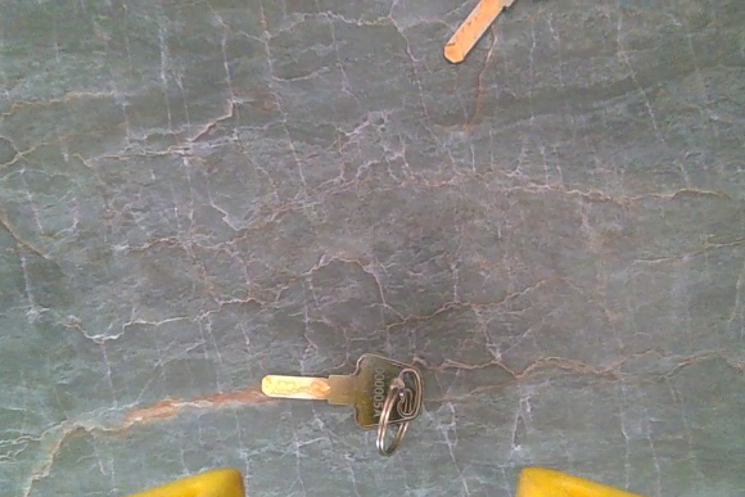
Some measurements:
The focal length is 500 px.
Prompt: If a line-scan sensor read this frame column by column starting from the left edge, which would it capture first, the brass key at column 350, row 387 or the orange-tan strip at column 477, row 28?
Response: The brass key.

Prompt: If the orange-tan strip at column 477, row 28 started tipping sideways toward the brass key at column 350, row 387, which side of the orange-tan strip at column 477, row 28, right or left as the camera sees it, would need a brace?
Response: Left.

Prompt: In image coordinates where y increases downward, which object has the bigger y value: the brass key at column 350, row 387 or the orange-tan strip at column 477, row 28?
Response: The brass key.

